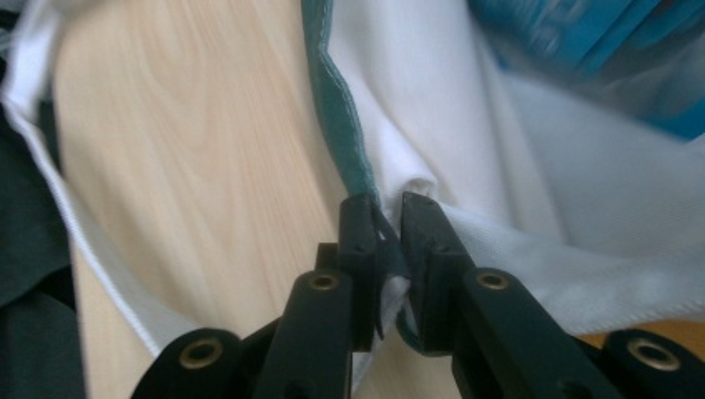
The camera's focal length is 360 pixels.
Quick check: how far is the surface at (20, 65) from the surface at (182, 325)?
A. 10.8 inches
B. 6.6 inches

B

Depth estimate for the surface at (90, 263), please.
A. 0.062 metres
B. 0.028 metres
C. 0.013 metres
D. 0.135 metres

D

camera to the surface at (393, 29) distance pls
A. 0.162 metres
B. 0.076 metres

A

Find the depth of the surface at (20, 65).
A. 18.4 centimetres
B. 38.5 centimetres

A

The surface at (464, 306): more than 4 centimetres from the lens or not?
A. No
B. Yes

B

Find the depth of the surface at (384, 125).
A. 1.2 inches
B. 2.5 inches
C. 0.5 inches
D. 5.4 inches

D

